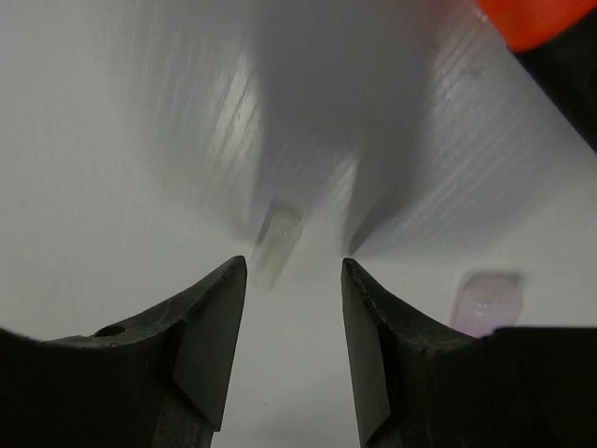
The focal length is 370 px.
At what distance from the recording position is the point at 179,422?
7.8cm

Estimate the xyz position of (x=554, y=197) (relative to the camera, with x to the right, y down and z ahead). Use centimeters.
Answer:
(8.1, -0.8, 11.9)

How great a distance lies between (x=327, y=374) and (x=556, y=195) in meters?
0.174

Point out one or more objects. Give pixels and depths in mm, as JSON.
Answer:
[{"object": "orange marker", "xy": [536, 20], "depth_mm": 72}]

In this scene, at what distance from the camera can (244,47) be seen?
0.097m

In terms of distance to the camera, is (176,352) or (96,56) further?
(96,56)

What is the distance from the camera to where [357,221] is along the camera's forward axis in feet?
0.451

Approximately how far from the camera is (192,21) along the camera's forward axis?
9.4 cm

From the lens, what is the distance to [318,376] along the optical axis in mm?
241

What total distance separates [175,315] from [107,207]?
0.279 ft

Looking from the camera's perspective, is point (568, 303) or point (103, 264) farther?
point (103, 264)

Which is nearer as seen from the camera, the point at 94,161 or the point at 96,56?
the point at 96,56

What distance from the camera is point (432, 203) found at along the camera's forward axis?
0.417ft

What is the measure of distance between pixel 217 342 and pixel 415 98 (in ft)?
0.294

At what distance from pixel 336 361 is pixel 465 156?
0.507 ft

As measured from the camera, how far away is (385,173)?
12.0 centimetres

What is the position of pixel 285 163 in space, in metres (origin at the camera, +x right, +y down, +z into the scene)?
(-0.007, -0.020, 0.123)

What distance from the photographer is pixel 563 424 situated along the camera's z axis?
2.9cm
